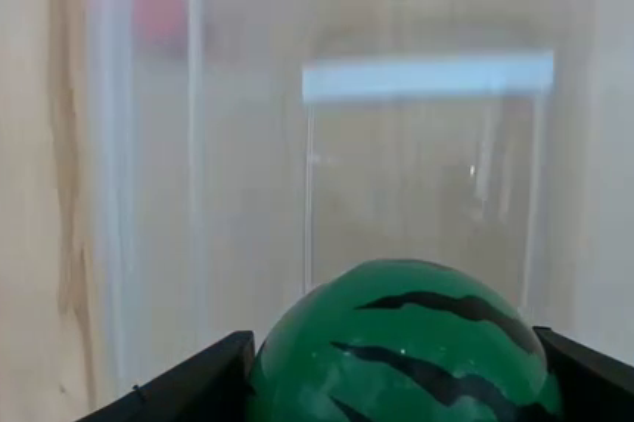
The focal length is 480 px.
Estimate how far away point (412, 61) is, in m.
0.159
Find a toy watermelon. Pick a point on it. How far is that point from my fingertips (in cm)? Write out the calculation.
Where the fingertips would meet: at (388, 350), depth: about 10.9 cm
Toy watermelon: at (404, 410), depth: about 6.9 cm
Ahead = object depth - fingertip depth = 6.9 - 10.9 = -4.0 cm
Right of the fingertips: about -0.2 cm
Down from the fingertips: about 0.2 cm
Straight-line distance = sqrt(ahead^2 + right^2 + down^2) = sqrt((-4.0)^2 + (-0.2)^2 + 0.2^2) = 4.0 cm
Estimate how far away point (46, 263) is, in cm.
19.2
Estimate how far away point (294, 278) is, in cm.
17.7
